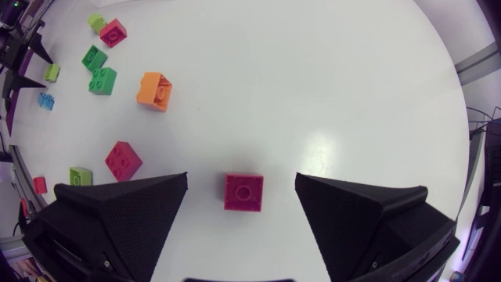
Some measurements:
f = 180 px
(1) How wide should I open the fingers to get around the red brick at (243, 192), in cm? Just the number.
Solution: 3.3
